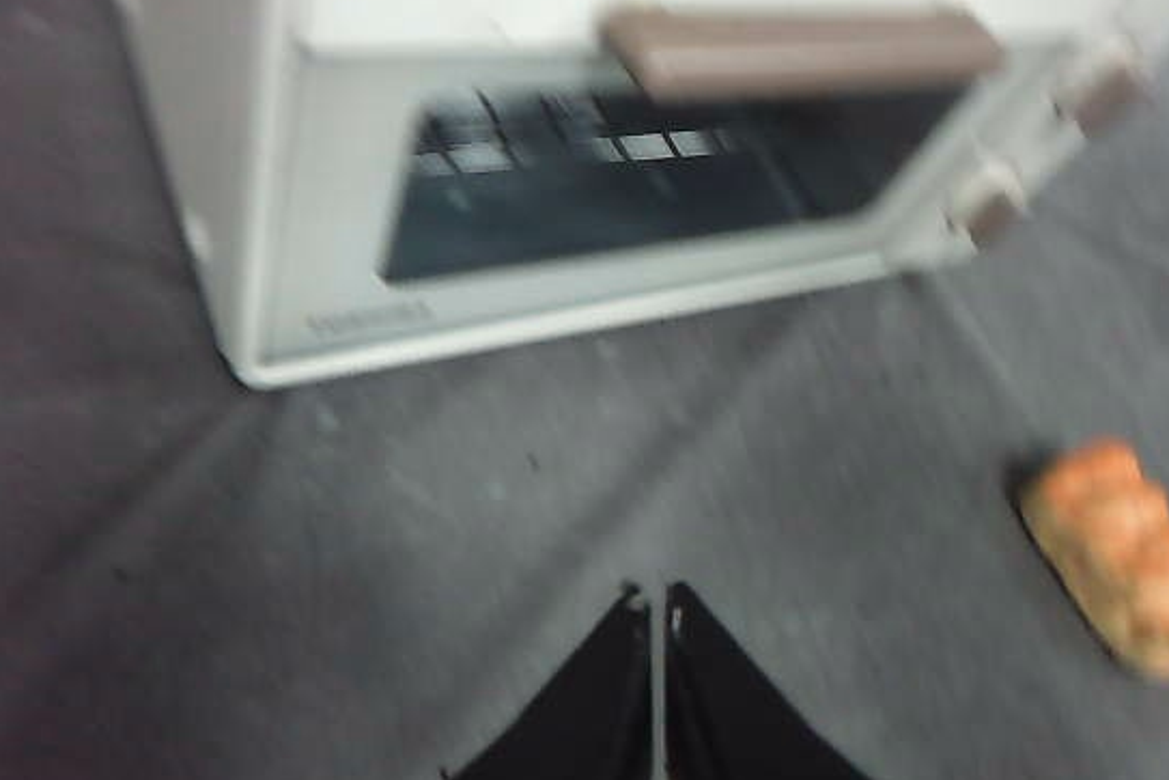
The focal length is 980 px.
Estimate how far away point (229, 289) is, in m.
0.308
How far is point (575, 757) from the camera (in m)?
0.080
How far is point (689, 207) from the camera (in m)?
0.464
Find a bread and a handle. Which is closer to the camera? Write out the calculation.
Bread: pixel (1139, 578), depth ≈ 41.1 cm
Handle: pixel (679, 54), depth ≈ 24.1 cm
Depths: 24.1 < 41.1
Answer: handle
